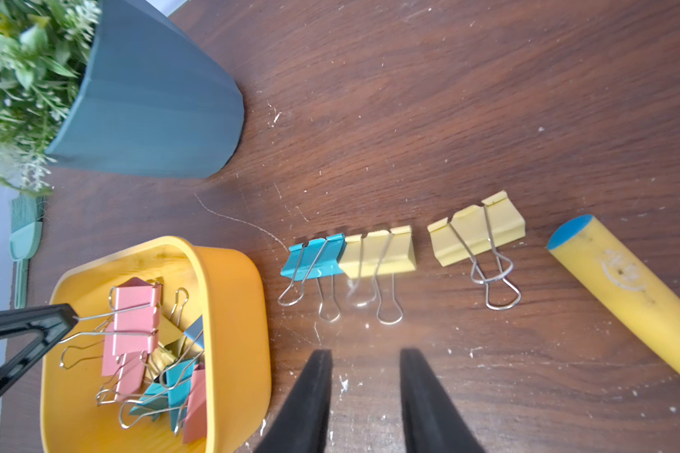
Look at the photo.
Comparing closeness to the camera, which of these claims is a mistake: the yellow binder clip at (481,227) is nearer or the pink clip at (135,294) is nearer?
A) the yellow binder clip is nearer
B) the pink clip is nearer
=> B
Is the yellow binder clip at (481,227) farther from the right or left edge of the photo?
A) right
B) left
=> B
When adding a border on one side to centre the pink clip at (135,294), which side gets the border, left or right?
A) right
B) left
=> B
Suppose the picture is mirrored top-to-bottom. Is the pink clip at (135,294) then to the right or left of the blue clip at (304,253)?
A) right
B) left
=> B
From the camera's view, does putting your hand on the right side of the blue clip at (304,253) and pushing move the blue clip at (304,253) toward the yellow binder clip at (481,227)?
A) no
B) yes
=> A
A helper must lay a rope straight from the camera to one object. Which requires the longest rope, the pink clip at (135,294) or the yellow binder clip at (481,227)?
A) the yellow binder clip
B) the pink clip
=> B
